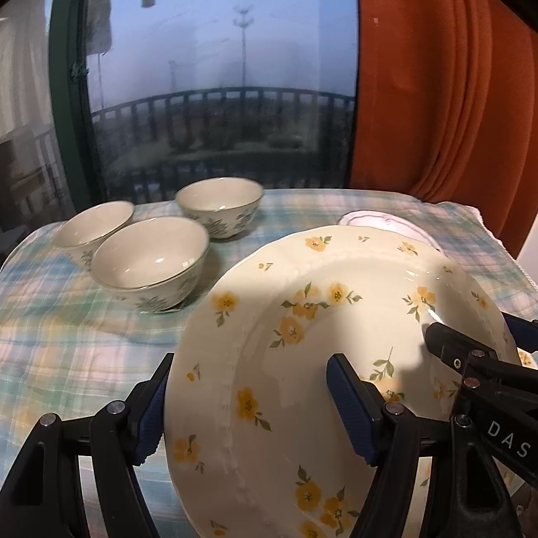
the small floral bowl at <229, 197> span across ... 99 millimeters
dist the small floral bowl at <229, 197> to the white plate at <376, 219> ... 242 millimeters
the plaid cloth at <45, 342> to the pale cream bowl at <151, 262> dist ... 167 millimeters
